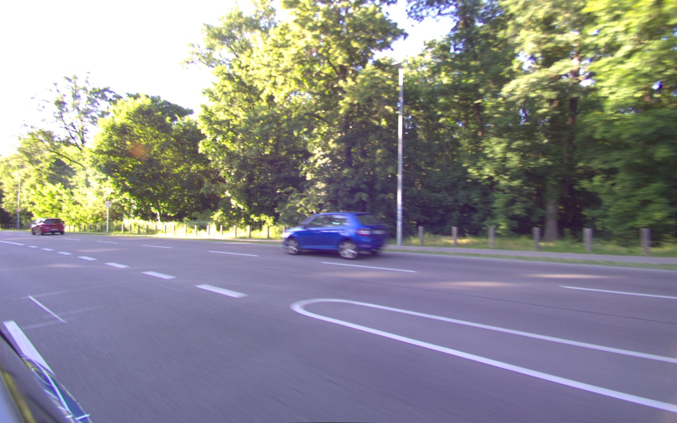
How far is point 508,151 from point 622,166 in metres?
5.08

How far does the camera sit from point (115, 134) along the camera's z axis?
3080 cm

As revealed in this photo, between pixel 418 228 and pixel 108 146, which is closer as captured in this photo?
pixel 418 228

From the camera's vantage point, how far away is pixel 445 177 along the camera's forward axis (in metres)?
20.2

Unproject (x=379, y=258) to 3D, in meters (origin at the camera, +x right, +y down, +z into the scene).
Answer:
(1.41, 1.45, 10.76)

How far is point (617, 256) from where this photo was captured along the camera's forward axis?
1087cm

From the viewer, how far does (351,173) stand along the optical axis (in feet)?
66.6

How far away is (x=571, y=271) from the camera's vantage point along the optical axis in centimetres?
787

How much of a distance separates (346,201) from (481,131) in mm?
9225

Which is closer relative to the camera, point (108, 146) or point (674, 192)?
point (674, 192)

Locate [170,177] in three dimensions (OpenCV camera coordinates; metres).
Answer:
(-16.07, -3.10, 34.64)

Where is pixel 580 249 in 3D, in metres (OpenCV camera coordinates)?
(9.05, 1.39, 12.89)

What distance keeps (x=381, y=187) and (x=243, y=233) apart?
13.1 m

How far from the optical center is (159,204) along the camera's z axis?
3492cm

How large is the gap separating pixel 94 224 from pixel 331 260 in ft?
145

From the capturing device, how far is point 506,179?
17123 millimetres

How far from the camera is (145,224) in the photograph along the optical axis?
38.8 m

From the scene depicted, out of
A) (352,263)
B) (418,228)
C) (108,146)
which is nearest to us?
(352,263)

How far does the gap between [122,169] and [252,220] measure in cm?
1391

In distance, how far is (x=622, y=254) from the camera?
11.6 metres

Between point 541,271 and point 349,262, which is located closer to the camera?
point 541,271

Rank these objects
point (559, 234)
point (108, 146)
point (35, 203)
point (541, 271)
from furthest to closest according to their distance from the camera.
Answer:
point (35, 203) → point (108, 146) → point (559, 234) → point (541, 271)

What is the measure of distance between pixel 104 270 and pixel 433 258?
9.21 metres
